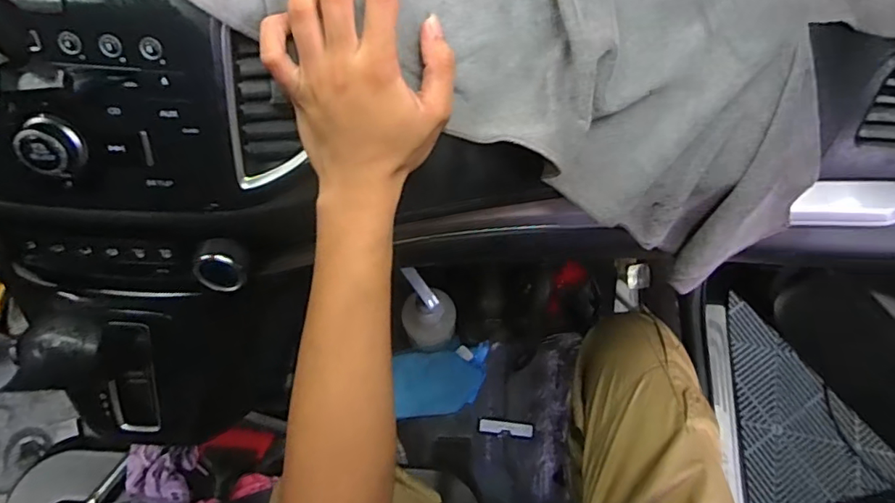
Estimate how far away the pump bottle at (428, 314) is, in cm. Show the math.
Edge pixels: (414, 267), (415, 348)
True size ≈ 12.0 cm
Size in pixels = √((415 − 414)² + (348 − 267)²) = 81 px
Focal length ≈ 530 px
Depth = focal length × true size ÷ size in pixels = 530 × 12.0 ÷ 81 = 78.5 cm
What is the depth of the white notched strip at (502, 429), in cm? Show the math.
Edge pixels: (478, 425), (533, 432)
True size ≈ 10.1 cm
Size in pixels = √((533 − 478)² + (432 − 425)²) = 55 px
Depth = focal length × true size ÷ size in pixels = 530 × 10.1 ÷ 55 = 97.3 cm
